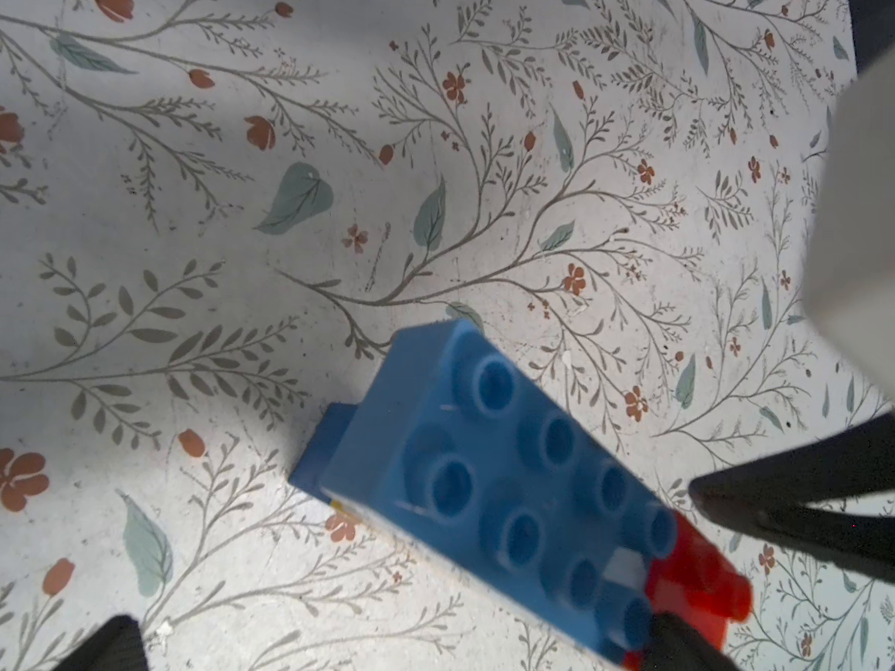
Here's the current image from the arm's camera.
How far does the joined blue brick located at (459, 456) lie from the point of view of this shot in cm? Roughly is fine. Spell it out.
seven centimetres
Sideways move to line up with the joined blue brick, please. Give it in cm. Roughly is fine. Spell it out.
right by one centimetre
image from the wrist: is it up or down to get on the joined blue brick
up
